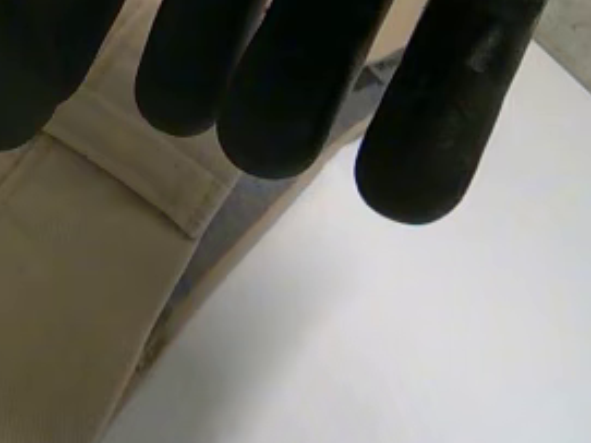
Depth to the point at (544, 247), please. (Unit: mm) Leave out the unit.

359

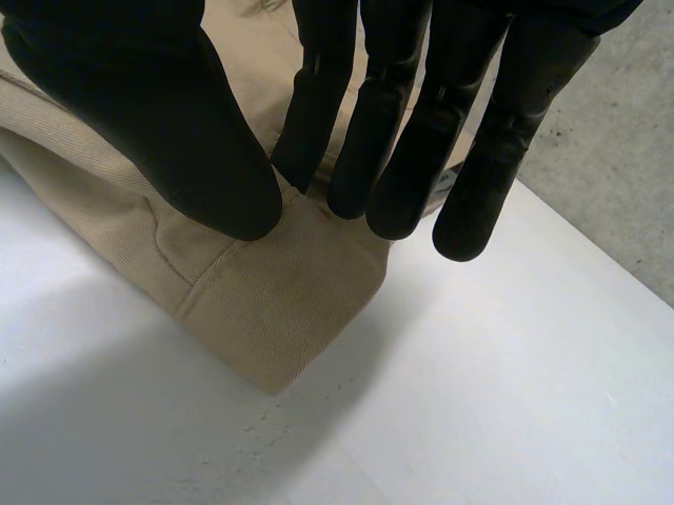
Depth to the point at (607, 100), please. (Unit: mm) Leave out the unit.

510

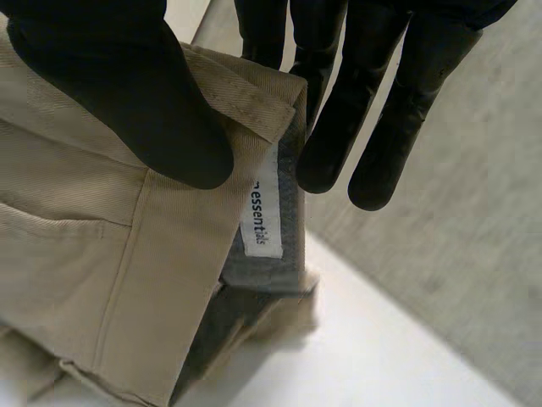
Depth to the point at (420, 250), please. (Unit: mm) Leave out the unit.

602

